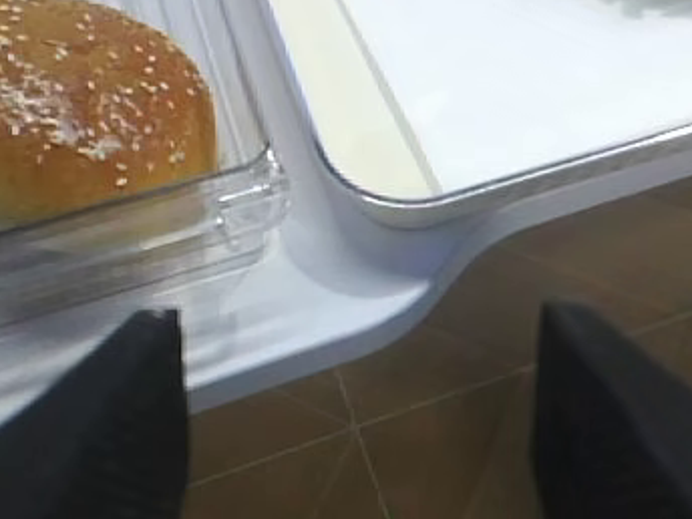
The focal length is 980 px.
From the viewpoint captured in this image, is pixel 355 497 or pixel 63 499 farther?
pixel 355 497

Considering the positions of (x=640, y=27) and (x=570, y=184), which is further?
(x=640, y=27)

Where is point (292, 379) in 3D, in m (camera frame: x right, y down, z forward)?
(-0.016, 0.035, 0.297)

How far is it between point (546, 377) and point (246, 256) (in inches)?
7.76

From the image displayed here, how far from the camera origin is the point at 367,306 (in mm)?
295

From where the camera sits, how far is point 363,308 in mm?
295

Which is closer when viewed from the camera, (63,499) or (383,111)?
(63,499)

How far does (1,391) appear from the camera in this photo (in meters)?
0.29

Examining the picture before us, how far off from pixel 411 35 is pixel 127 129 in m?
0.12

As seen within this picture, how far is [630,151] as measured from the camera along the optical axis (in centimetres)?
29.0

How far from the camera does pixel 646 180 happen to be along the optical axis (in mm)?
307

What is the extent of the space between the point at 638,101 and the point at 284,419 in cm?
84.0

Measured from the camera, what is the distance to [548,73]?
0.33 meters

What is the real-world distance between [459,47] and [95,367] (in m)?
0.26

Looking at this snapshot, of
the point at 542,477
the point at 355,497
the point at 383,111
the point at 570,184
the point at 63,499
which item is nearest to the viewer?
the point at 63,499

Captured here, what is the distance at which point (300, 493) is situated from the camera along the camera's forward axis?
1073 millimetres

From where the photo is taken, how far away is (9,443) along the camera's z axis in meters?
0.09

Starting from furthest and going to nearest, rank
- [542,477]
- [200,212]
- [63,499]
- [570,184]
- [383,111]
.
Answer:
[383,111] > [570,184] > [200,212] > [542,477] > [63,499]

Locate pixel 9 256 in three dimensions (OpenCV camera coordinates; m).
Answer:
(-0.087, -0.001, 0.256)

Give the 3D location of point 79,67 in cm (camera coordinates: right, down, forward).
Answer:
(-7.5, -5.4, 27.6)

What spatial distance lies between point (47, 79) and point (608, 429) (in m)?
0.21

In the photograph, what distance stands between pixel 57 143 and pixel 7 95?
0.02 metres

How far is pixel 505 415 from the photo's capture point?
1.10m
